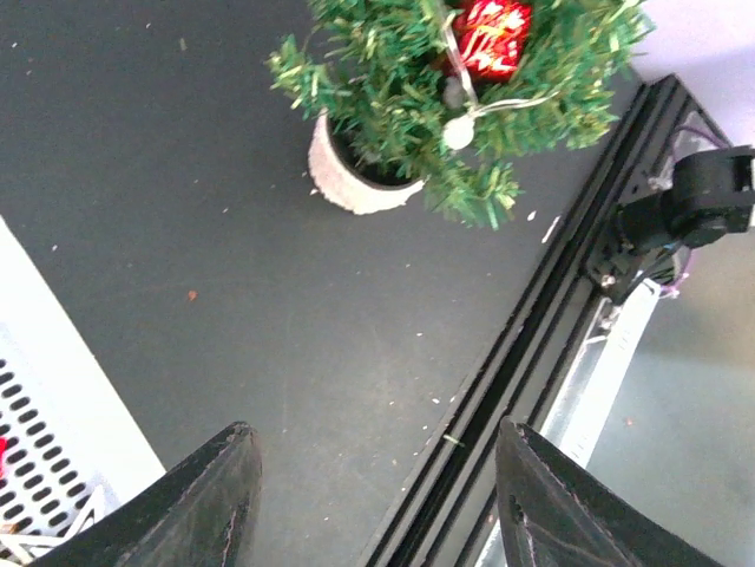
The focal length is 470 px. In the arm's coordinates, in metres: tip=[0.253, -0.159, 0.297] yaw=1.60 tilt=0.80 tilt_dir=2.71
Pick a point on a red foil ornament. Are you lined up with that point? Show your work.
Red foil ornament: pixel (491, 28)
Spot straight below the gripper: (228, 417)
Offset right in the image ≈ 0.078 m
Offset up in the image ≈ 0.180 m
Image right, in the arm's axes = (cos(yaw), sin(yaw)) = (cos(1.60), sin(1.60)) = (-0.029, 1.000)
Image up, in the arm's axes = (-sin(yaw), cos(yaw)) = (-1.000, -0.029)
Move = offset right * image right + offset up * image up = 0.078 * (-0.029, 1.000) + 0.180 * (-1.000, -0.029) = (-0.182, 0.073) m
Target = tip + move = (0.253, -0.159) + (-0.182, 0.073) = (0.071, -0.086) m
Distance to move = sqrt((-0.182)^2 + 0.073^2) = 0.196 m
Lined up (within 0.02 m)? 0.196 >= 0.02, so no
